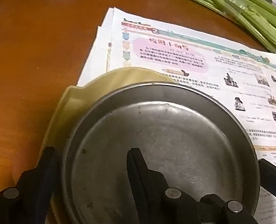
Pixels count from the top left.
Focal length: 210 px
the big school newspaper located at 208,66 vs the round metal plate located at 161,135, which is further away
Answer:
the big school newspaper
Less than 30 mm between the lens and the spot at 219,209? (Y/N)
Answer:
N
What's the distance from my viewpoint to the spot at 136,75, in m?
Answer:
0.171 m
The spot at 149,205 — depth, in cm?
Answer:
7.9 cm
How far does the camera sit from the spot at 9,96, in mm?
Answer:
173 mm
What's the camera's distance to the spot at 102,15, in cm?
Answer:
28.6 cm
